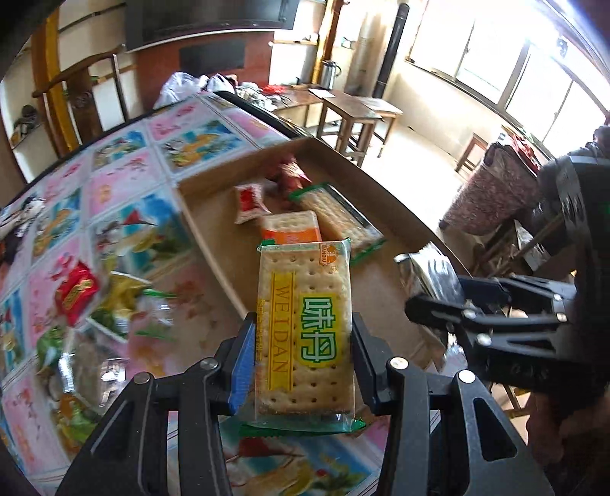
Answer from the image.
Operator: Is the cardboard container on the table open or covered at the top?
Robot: The cardboard container is open at the top.
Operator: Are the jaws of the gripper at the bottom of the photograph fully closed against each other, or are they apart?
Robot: The jaws are apart, with a wrapped pack of crackers between them.
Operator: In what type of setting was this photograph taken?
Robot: An indoor room with windows
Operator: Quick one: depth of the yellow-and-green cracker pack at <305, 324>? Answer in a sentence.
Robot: The yellow-and-green cracker pack at <305, 324> has a depth from the camera of 10.5 cm.
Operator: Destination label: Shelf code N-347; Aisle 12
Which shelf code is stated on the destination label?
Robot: N-347
